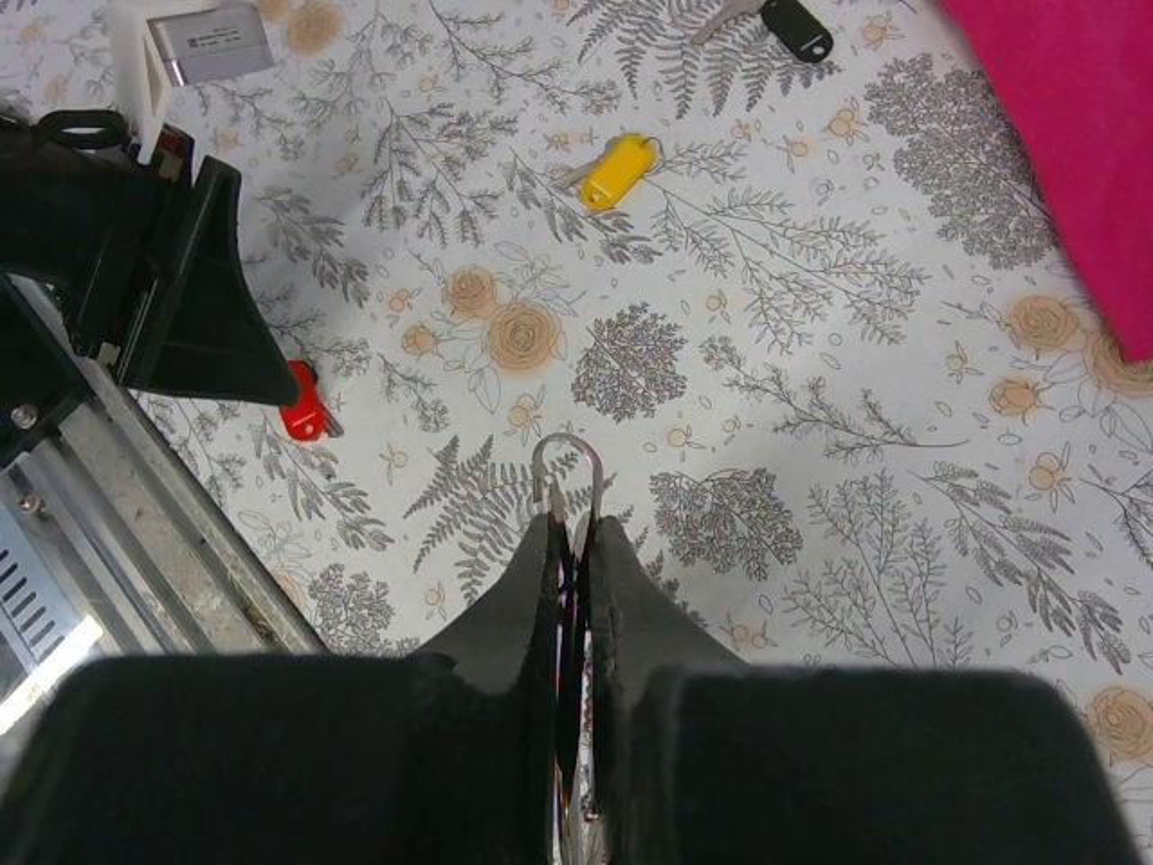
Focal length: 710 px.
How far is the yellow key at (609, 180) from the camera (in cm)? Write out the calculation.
Real size ≈ 4.9 cm
Opposite edges: (587, 206), (647, 139)
Size in pixels = √((647 − 587)² + (206 − 139)²) = 90 px
Distance from the camera = focal length × real size / size in pixels = 710 × 4.9 / 90 = 38.7 cm
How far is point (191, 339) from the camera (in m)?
0.302
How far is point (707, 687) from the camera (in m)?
0.033
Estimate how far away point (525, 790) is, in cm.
5.7
